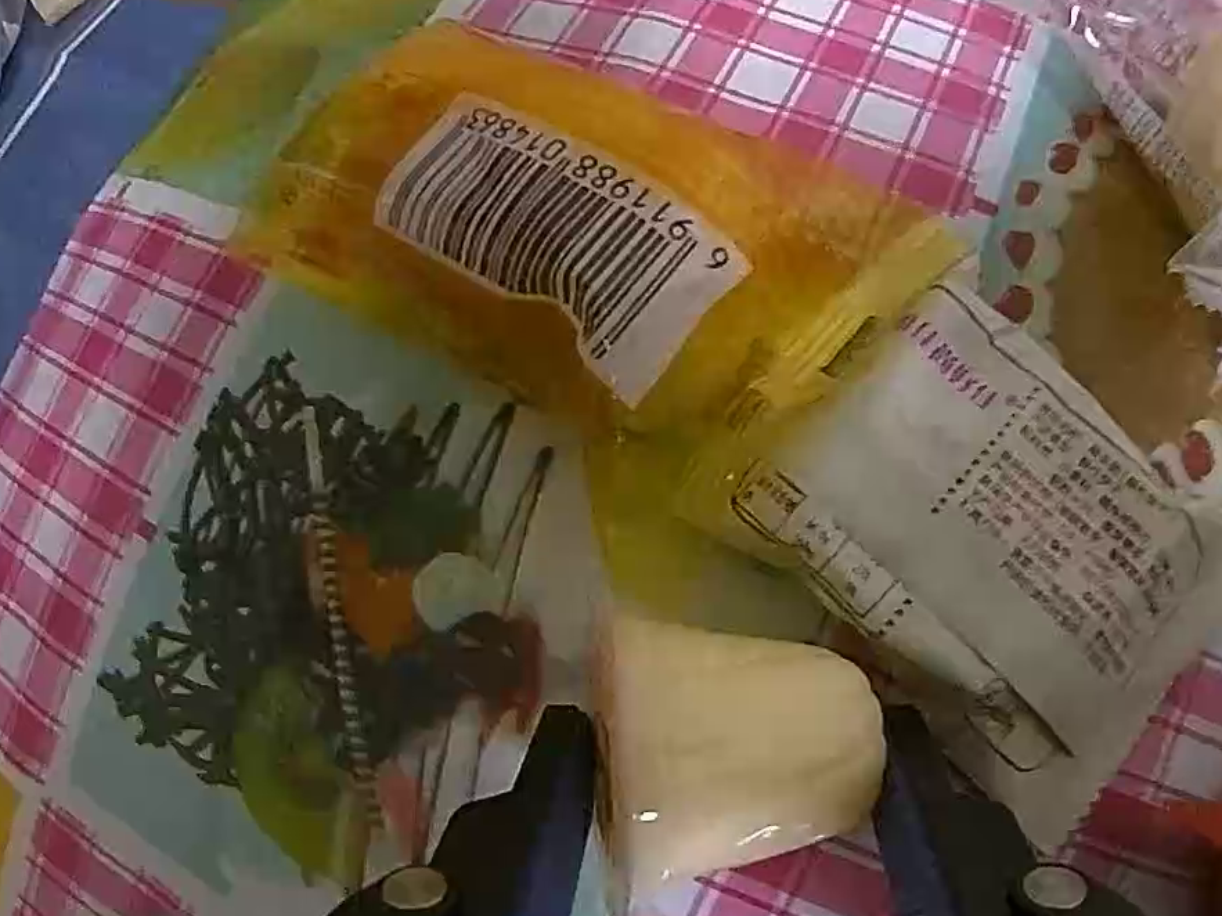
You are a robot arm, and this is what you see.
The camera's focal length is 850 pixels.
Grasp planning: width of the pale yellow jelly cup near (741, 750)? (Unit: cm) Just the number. 3.5
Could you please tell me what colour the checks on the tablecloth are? The checks on the cloth are pink and white.
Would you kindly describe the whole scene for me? Several packaged items, including a see-through orange-yellow packet with a barcode label and a whitish packet with printed text, lie on a cloth with checks and printed pictures. At the bottom, two dark gripper jaws are on either side of a pale yellow, cup-shaped item.
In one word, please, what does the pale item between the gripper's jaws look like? Cup
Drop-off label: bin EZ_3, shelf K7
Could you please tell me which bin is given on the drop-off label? Bin EZ_3
